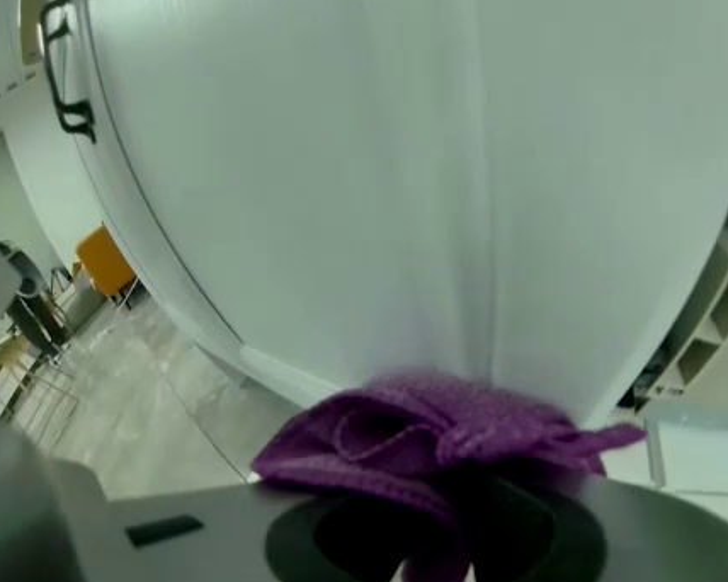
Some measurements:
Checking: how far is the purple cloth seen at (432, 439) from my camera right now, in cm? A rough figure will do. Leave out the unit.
8
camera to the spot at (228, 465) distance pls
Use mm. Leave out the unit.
432
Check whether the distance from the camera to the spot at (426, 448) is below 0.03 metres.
no
